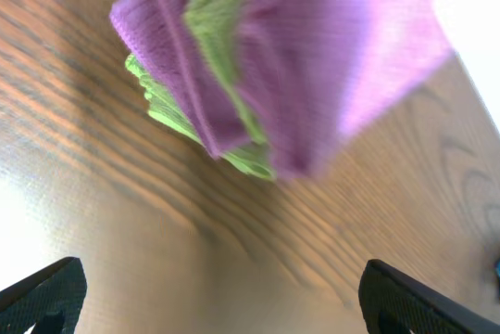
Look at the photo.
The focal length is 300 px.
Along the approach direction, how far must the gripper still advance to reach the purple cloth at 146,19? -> ~11.6 cm.
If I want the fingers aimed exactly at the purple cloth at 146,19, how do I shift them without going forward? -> Left: 4.0 cm, then up: 7.3 cm.
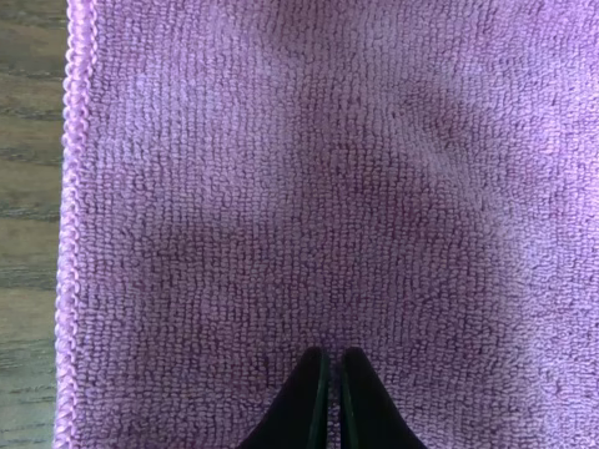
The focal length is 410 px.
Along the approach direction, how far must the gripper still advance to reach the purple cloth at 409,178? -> ~2.7 cm.
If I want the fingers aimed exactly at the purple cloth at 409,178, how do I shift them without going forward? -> Right: 2.1 cm, then up: 3.7 cm.
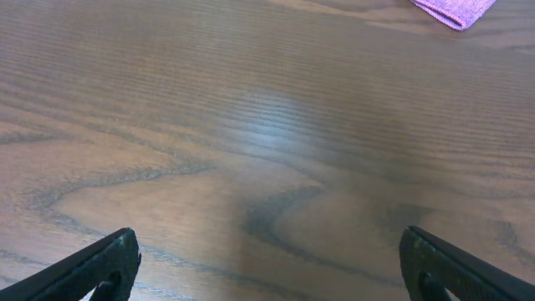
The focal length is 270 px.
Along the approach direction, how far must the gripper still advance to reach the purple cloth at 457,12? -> ~23.5 cm.
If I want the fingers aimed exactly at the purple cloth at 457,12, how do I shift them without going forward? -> Right: 19.4 cm, then up: 8.4 cm.
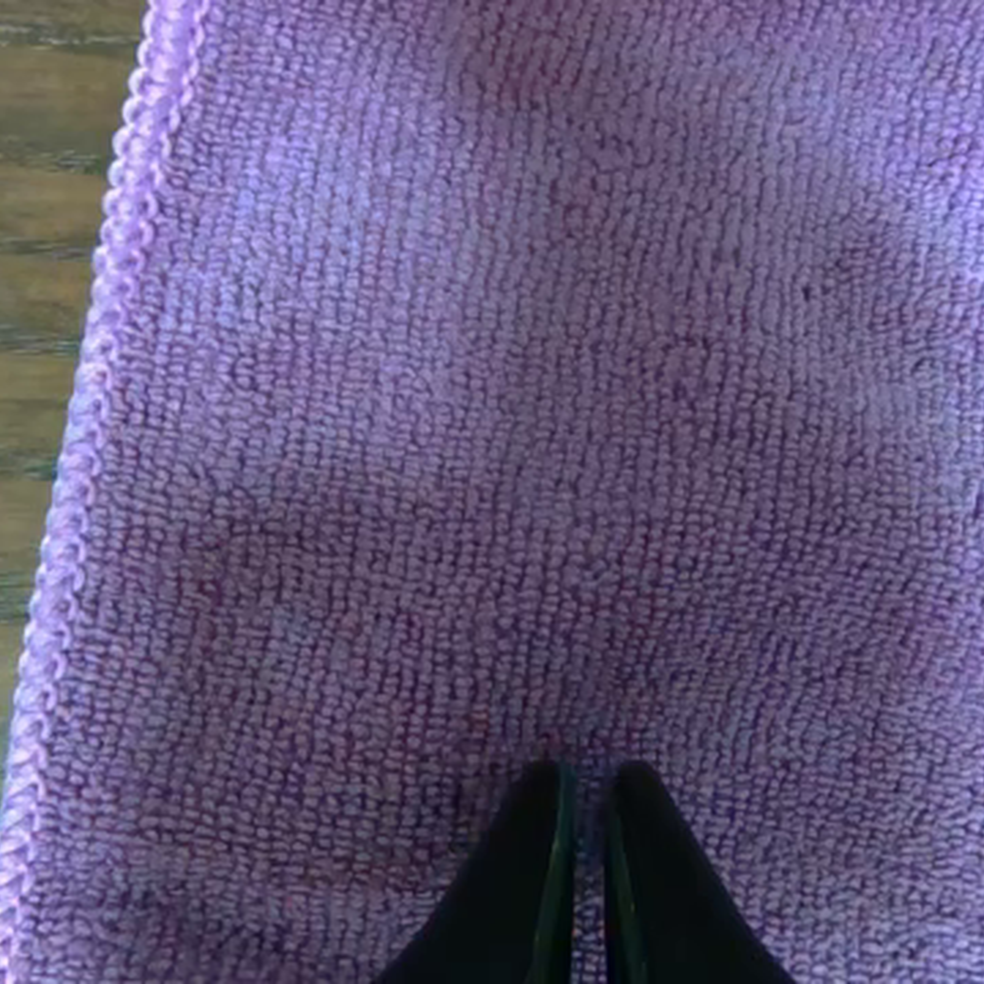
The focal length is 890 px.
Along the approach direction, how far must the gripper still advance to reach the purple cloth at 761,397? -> ~2.5 cm.
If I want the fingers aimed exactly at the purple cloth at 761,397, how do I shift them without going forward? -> Right: 2.1 cm, then up: 3.8 cm.
